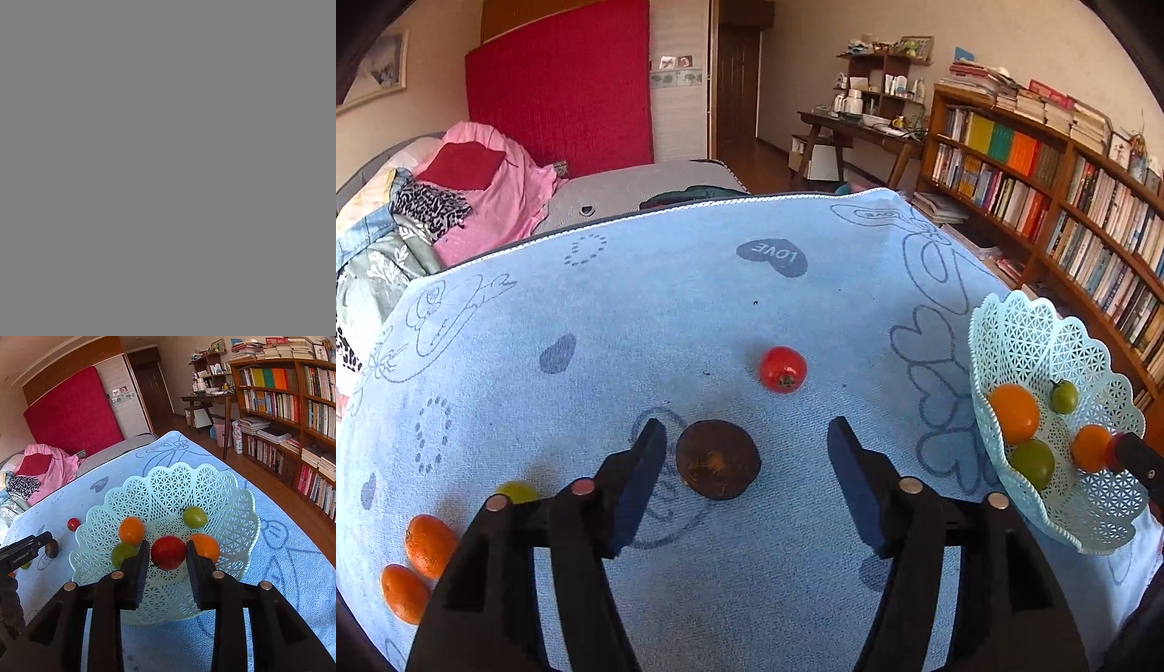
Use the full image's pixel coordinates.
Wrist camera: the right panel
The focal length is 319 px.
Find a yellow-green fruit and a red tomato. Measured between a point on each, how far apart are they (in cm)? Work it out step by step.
Yellow-green fruit: pixel (516, 490), depth ≈ 11.5 cm
Red tomato: pixel (783, 368), depth ≈ 18.3 cm
Difference in the image plane ≈ 14.9 cm
Depth difference = 18.3 - 11.5 = 6.8 cm
Total distance = √(difference in the image plane² + depth difference²) = √(14.9² + 6.8²) = 16.4 cm
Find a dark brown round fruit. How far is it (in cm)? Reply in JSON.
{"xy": [717, 459], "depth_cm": 13.7}
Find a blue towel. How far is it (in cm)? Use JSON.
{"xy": [646, 321], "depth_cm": 23.5}
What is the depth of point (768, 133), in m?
4.041
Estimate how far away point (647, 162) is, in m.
2.421
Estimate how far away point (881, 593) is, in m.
0.110
